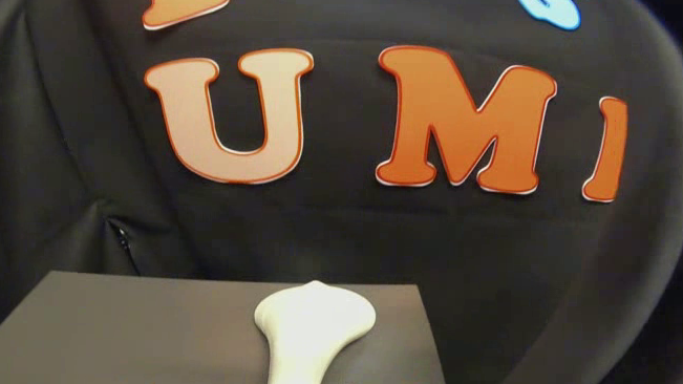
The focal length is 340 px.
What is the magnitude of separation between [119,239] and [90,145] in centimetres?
35.8

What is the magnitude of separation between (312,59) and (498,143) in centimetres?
40.9

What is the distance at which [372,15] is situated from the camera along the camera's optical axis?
59.9cm

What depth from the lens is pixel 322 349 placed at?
263 mm

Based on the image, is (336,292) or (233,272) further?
(233,272)

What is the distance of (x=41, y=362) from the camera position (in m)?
0.217

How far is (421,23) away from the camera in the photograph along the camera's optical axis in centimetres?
59.3

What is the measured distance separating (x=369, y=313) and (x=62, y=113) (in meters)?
0.865

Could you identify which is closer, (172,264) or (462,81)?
(462,81)

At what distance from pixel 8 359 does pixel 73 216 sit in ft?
2.003

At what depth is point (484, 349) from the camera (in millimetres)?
867

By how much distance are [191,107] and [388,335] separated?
2.161ft

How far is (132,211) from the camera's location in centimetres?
83.2

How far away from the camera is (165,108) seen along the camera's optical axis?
703mm

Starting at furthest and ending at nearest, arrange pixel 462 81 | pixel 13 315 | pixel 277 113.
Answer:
pixel 277 113 → pixel 462 81 → pixel 13 315

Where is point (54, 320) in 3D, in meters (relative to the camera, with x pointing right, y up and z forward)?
(-0.349, -0.168, 0.284)

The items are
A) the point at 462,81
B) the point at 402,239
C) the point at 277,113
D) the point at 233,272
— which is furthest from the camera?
the point at 233,272

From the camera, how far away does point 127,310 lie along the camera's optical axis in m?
0.330

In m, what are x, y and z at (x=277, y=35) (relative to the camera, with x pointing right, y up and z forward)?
(-0.102, 0.372, 0.627)

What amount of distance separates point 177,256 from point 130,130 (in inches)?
17.45

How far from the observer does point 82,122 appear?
0.680 metres

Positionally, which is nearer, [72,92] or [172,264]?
[72,92]

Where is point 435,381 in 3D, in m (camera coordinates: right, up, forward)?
(0.099, -0.188, 0.263)
